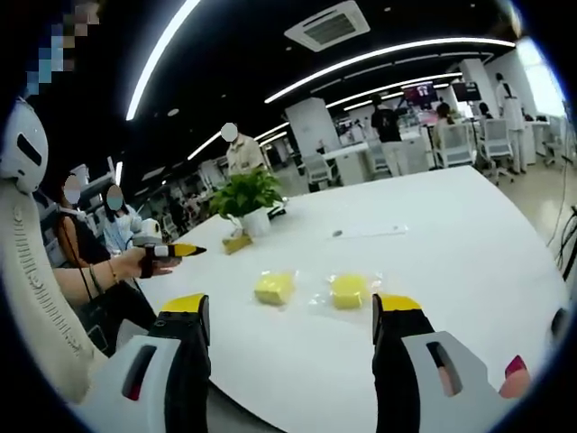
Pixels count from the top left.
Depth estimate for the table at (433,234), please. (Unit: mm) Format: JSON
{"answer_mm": 430}

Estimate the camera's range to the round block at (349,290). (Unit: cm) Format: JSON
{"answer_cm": 35.5}

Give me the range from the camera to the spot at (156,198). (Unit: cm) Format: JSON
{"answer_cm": 481.4}

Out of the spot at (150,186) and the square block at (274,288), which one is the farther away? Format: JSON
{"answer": "spot at (150,186)"}

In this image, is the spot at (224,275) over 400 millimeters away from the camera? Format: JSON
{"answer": true}

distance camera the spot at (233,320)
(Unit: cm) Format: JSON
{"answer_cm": 43.5}

